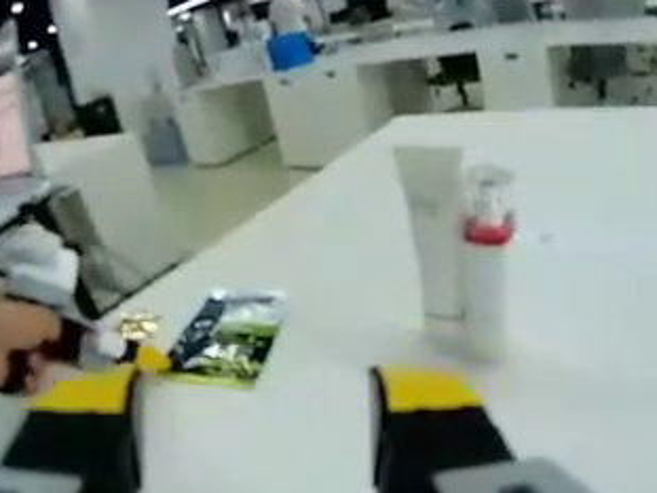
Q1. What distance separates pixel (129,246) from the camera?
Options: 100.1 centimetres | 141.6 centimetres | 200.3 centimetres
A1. 200.3 centimetres

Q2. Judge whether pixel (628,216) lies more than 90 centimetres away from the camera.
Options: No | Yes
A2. No

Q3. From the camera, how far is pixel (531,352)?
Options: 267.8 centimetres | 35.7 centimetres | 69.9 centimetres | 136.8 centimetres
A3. 35.7 centimetres

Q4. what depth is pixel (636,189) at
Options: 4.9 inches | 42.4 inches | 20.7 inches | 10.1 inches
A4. 20.7 inches

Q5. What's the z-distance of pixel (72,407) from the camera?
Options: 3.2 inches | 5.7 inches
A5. 3.2 inches

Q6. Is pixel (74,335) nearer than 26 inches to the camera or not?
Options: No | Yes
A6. Yes

